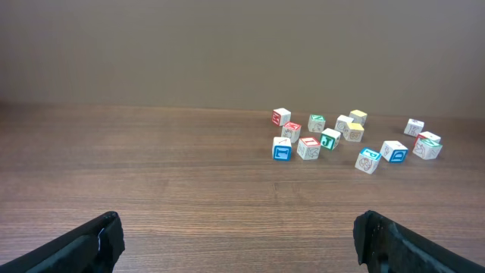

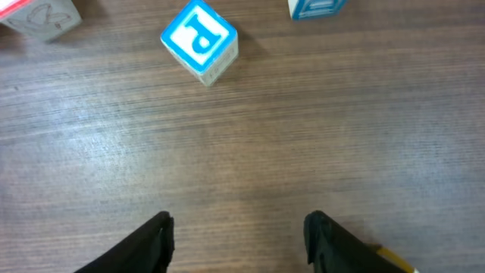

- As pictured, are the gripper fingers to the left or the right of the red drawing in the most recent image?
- right
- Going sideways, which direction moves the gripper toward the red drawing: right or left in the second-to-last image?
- right
